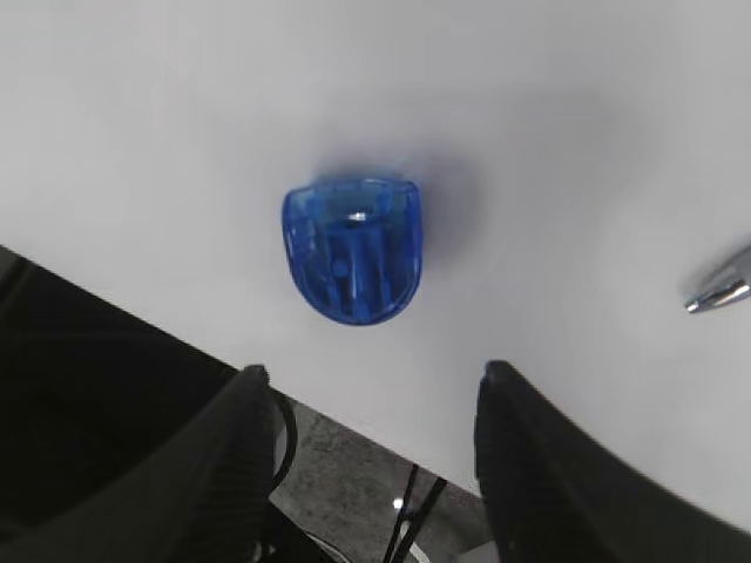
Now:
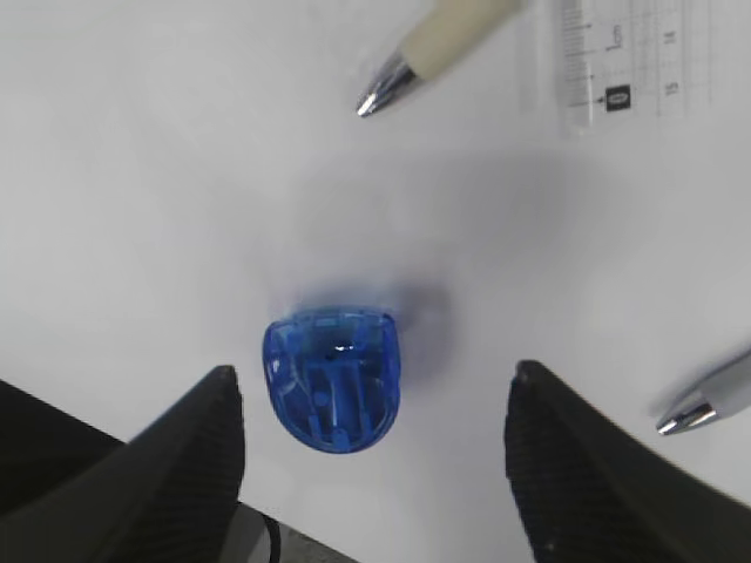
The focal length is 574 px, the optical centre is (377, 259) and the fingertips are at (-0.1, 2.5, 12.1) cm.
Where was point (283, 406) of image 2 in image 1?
[302, 275]
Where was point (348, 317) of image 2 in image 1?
[370, 182]
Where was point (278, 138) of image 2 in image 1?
out of view
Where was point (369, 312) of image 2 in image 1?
[392, 179]
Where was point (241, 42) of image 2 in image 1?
out of view
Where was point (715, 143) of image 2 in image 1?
out of view
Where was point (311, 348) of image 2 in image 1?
[331, 215]
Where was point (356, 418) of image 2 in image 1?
[376, 289]
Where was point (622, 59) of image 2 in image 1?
out of view
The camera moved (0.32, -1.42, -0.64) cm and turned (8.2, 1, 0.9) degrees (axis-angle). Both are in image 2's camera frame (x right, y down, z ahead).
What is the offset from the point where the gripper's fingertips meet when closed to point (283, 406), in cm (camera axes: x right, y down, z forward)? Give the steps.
Same point in image 1: (302, 275)
Lens distortion: small
Corrected for the turn = (302, 275) rotated by (-8.2, -1, -0.9) degrees = (292, 360)
Shift in y = 360 - 406 = -46 px
Pixels from centre = 360 - 259 = 101 px
Depth = (focal length × move down - pixels from centre × move ahead) / shift = (574 × (-1.42) - 101 × (-0.64)) / (-46) = (-815.08 - (-64.64)) / (-46) = -750.44 / (-46) = 16.3 cm
Right of the camera = (x - centre x) × depth / focal length = (283 - 377) × 16.3 / 574 = -2.7 cm
Down from the camera = (y - centre y) × depth / focal length = (406 - 259) × 16.3 / 574 = 4.2 cm
From the fingertips = (right, down, depth) - fingertips = (-2.7, 4.2, 16.3) - (-0.1, 2.5, 12.1) = (-2.6, 1.7, 4.2) cm
Is that point where the fingertips would close? no
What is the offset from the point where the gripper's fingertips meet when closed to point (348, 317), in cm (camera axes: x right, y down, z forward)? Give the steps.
Same point in image 1: (370, 182)
Lens distortion: small
Corrected for the turn = (370, 182) rotated by (-8.2, -1, -0.9) degrees = (360, 265)
Shift in y = 265 - 317 = -52 px
Pixels from centre = 265 - 259 = 6 px
Depth = (focal length × move down - pixels from centre × move ahead) / shift = (574 × (-1.42) - 6 × (-0.64)) / (-52) = (-815.08 - (-3.84)) / (-52) = -811.24 / (-52) = 15.6 cm
Right of the camera = (x - centre x) × depth / focal length = (348 - 377) × 15.6 / 574 = -0.8 cm
Down from the camera = (y - centre y) × depth / focal length = (317 - 259) × 15.6 / 574 = 1.6 cm
From the fingertips = (right, down, depth) - fingertips = (-0.8, 1.6, 15.6) - (-0.1, 2.5, 12.1) = (-0.7, -0.9, 3.5) cm
Is that point where the fingertips would close? no
